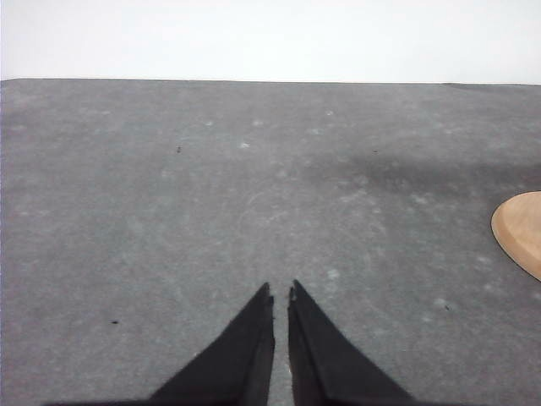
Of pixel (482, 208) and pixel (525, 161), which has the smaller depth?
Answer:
Pixel (482, 208)
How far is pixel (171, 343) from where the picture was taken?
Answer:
235 millimeters
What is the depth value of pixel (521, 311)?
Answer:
268 millimeters
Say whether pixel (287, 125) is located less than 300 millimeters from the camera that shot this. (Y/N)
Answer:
N
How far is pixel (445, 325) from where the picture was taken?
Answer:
255 millimeters
